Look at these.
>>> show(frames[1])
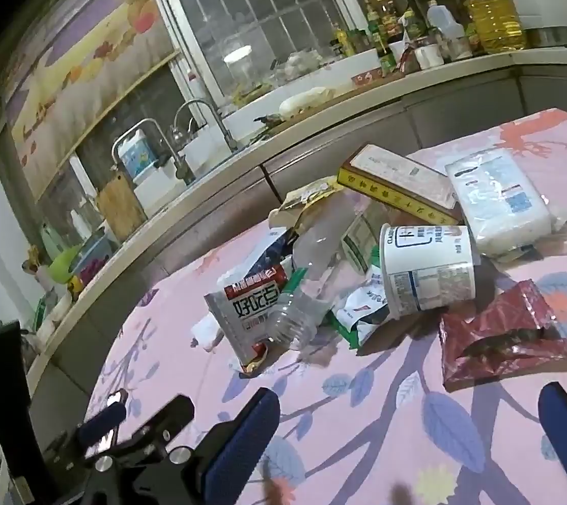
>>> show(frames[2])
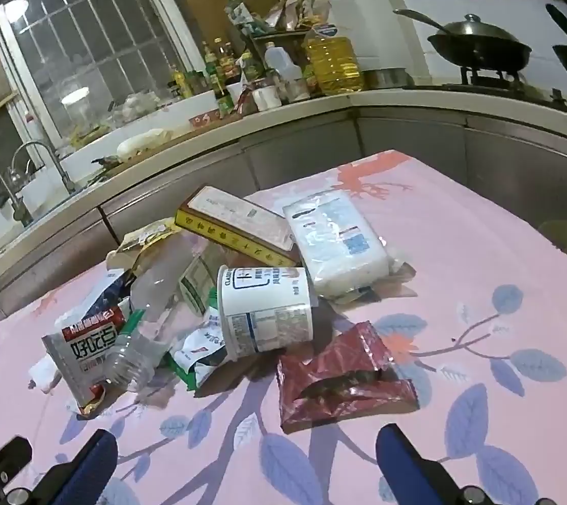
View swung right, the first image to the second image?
yes
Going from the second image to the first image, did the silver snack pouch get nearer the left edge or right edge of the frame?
right edge
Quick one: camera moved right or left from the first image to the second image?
right
